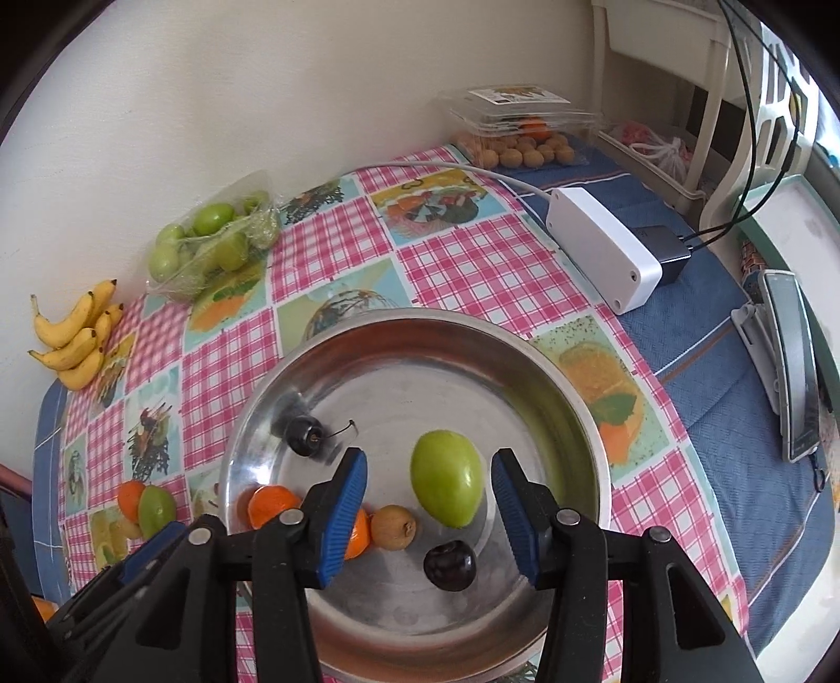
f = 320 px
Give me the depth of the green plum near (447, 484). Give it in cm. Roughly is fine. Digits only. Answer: 15
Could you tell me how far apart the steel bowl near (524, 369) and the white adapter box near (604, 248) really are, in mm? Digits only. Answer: 119
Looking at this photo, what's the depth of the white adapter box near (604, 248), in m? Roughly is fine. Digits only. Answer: 0.20
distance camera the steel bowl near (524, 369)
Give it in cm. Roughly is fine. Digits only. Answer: 18
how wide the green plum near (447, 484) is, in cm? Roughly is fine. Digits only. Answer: 4
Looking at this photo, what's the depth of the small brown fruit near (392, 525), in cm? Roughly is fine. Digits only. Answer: 16
